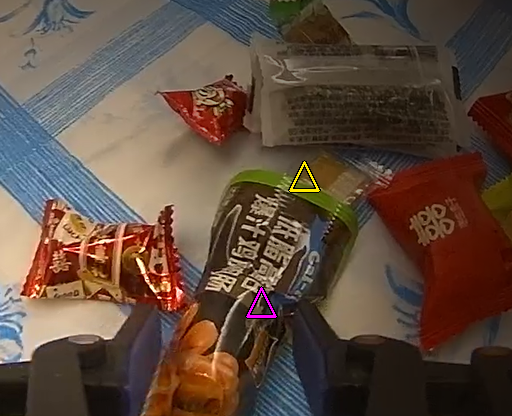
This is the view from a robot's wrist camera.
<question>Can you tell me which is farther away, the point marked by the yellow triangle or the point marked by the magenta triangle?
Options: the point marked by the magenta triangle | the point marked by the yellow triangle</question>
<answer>the point marked by the yellow triangle</answer>
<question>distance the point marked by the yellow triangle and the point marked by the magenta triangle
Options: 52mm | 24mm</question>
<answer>52mm</answer>
